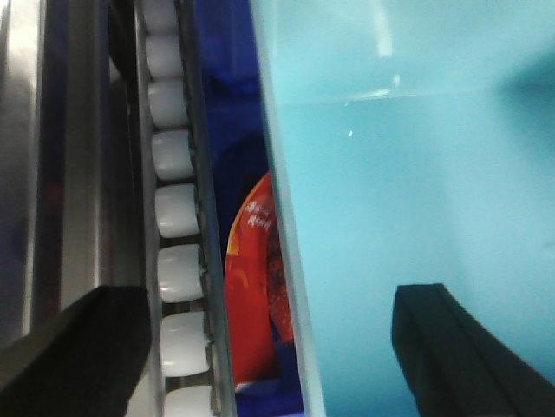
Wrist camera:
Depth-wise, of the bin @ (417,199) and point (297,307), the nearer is point (297,307).
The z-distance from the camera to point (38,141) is 25 cm.
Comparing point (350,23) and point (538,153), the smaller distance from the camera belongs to point (350,23).
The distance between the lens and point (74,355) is 8 cm.
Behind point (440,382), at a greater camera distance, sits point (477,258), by 17 cm.
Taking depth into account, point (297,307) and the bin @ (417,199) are 15 cm apart.
